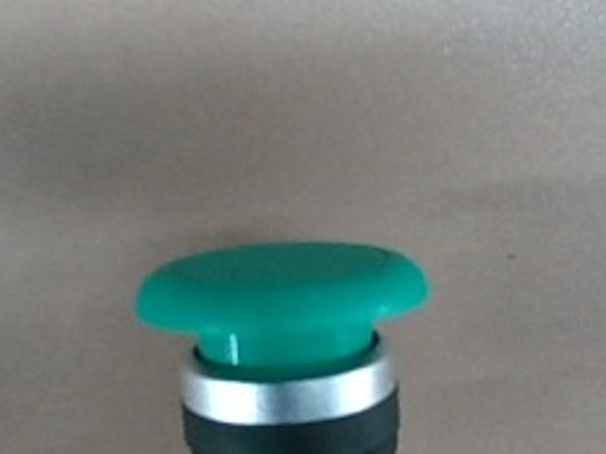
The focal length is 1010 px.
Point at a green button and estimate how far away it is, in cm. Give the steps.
Location: (275, 309)
Edges: (137, 310), (411, 310)
Span in the image = 411 − 137 = 274 px
Actual span ≈ 3.7 cm
Distance from the camera = focal length × actual span / span in the image = 1010 × 3.7 / 274 = 13.6 cm
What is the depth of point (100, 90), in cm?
18.3
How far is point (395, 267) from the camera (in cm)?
14.0
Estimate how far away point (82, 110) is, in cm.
18.5
